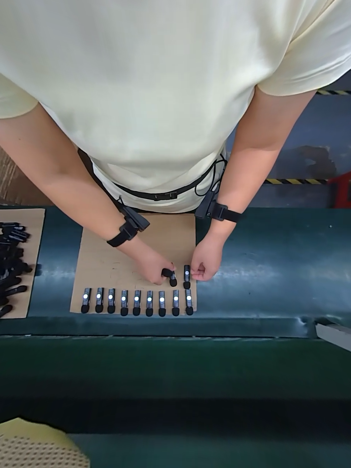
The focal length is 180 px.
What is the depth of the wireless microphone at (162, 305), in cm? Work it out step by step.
Edge pixels: (162, 291), (162, 316)
Real size across the view ≈ 7.1 cm
Size in the image = 316 - 291 = 25 px
Depth = focal length × real size / size in the image = 180 × 7.1 / 25 = 51.1 cm
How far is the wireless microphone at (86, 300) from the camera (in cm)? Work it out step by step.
Edge pixels: (87, 287), (84, 313)
Real size across the view ≈ 7.2 cm
Size in the image = √((87 - 84)² + (313 - 287)²) = 26 px
Depth = focal length × real size / size in the image = 180 × 7.2 / 26 = 49.8 cm
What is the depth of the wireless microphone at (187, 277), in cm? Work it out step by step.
Edge pixels: (186, 264), (186, 289)
Real size across the view ≈ 7.1 cm
Size in the image = 289 - 264 = 25 px
Depth = focal length × real size / size in the image = 180 × 7.1 / 25 = 51.1 cm
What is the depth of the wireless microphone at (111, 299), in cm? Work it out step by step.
Edge pixels: (111, 288), (111, 313)
Real size across the view ≈ 6.9 cm
Size in the image = 313 - 288 = 25 px
Depth = focal length × real size / size in the image = 180 × 6.9 / 25 = 49.7 cm
